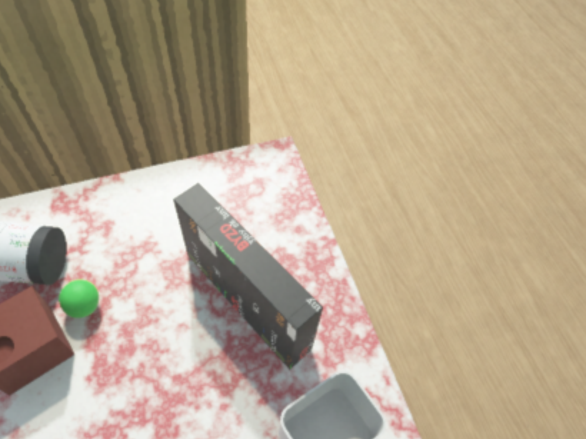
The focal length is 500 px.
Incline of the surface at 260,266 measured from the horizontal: 0°
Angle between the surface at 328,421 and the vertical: 90°
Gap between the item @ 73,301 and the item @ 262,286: 110 mm
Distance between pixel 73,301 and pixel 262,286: 222 mm
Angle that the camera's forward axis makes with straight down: 33°
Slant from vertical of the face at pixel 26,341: 90°
